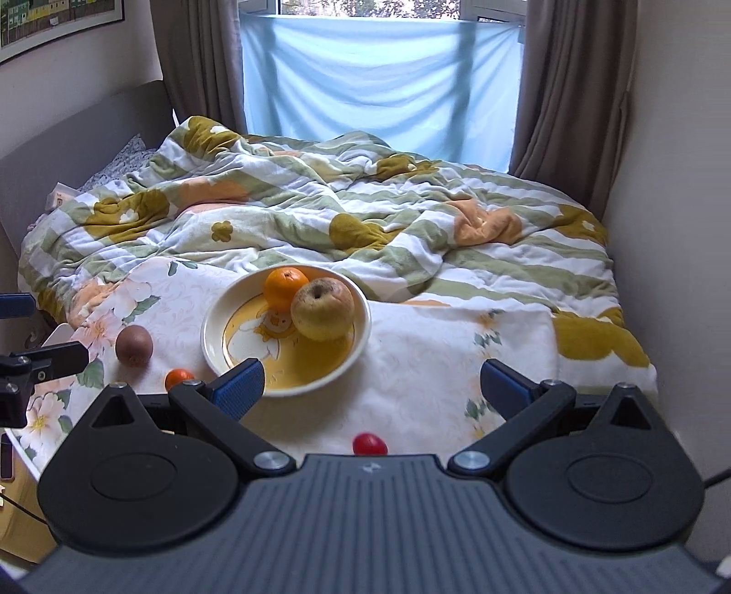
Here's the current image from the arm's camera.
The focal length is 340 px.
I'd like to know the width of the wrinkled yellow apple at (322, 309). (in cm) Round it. About 7 cm across.
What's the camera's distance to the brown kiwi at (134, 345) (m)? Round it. Roughly 0.33 m.
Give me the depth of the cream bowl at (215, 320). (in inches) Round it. 15 in, roughly.
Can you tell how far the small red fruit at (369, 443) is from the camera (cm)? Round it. Roughly 28 cm.
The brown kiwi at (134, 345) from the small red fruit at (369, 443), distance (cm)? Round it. Around 30 cm.
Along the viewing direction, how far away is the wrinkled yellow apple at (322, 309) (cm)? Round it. Its depth is about 35 cm.
